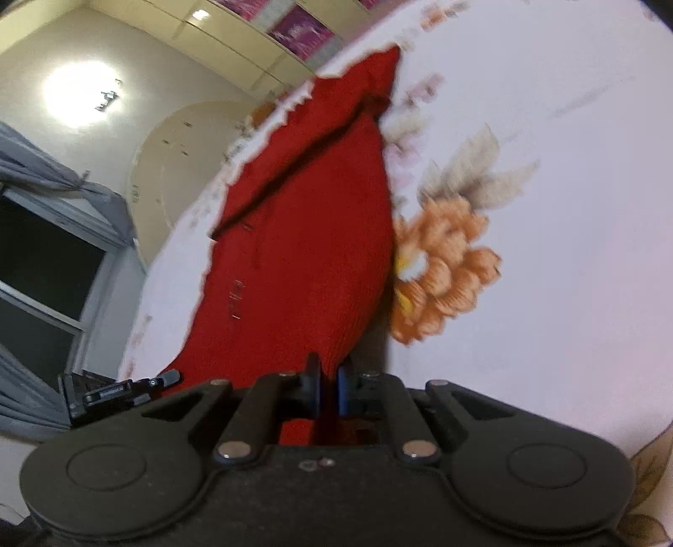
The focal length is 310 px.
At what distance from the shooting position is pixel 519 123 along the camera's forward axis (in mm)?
155

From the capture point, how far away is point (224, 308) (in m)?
0.360

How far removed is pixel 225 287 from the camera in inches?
15.14

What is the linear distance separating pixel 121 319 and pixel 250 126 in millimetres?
1504

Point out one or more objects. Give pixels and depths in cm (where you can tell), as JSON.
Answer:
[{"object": "dark window", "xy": [38, 269]}, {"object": "rounded headboard", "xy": [181, 160], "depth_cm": 171.3}]

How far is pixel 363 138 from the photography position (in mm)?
281

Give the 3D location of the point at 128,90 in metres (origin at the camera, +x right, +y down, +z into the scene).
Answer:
(-1.449, -1.418, 1.572)

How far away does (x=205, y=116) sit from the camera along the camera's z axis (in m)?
1.951

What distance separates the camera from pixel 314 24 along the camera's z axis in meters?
1.901

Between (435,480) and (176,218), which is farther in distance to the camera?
(176,218)

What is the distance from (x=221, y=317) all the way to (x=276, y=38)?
2731mm

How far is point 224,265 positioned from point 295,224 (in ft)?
0.528

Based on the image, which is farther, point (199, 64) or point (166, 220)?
point (199, 64)

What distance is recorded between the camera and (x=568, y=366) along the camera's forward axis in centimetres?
9.6

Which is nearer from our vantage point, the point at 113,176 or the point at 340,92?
the point at 340,92

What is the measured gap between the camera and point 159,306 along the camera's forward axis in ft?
2.349

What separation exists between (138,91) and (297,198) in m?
2.303

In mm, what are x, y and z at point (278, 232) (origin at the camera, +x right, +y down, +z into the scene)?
(-55, -59, 333)
